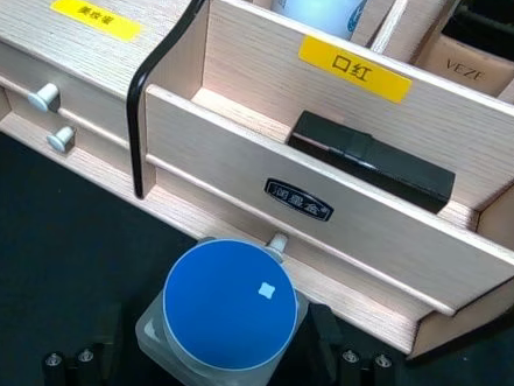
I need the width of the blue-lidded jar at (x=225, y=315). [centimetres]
5.3 centimetres

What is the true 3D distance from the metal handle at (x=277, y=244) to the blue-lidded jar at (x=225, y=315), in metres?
0.063 metres

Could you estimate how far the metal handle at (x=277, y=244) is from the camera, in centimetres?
23.0 centimetres

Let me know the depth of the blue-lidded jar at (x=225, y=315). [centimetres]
17.9 centimetres

